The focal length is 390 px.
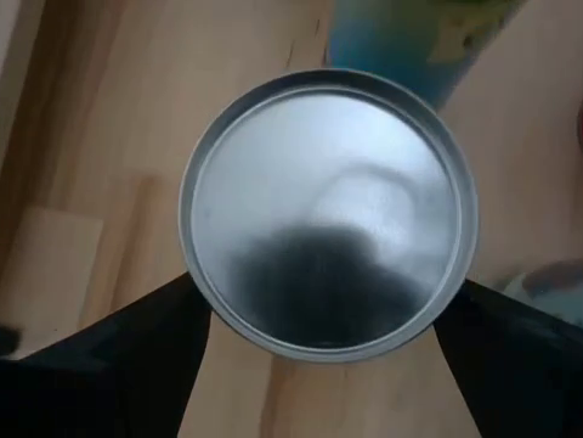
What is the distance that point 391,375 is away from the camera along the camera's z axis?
179 millimetres

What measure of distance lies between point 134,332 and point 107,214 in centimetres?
14.2

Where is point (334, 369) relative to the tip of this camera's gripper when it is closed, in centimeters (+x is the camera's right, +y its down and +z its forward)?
(0.9, 4.9, 7.0)

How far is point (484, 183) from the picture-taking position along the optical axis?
192 millimetres

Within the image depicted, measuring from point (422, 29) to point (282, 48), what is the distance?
10.7 cm

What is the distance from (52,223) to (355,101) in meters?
0.167

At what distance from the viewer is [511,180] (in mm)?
192

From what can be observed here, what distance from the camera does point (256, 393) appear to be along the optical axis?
17.8 centimetres

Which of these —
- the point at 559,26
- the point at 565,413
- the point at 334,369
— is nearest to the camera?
the point at 565,413

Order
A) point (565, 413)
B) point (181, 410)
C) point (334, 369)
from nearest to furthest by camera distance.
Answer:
point (565, 413)
point (181, 410)
point (334, 369)

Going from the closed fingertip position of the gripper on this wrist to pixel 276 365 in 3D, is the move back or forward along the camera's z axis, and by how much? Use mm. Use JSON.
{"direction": "forward", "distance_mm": 71}

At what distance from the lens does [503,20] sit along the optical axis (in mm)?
114

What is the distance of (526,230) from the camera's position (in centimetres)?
18.7

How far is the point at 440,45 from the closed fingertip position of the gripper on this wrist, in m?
0.080

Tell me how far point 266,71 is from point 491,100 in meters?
0.115

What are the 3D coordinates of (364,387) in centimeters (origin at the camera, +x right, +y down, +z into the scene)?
(3.4, 7.7, 17.8)

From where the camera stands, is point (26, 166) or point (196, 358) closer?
point (196, 358)

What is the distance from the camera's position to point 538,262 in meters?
0.185

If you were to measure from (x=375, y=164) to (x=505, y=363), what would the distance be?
49mm

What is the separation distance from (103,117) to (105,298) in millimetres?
91

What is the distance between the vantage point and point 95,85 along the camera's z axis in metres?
0.203

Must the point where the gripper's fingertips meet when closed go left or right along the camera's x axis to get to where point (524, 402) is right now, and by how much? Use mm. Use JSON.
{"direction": "right", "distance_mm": 32}

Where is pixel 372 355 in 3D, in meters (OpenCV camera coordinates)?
(0.017, 0.029, 0.082)

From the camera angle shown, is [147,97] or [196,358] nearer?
[196,358]

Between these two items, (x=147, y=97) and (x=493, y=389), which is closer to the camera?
(x=493, y=389)

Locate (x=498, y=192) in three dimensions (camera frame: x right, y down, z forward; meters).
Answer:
(0.101, -0.013, 0.191)

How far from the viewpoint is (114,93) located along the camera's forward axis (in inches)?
7.96
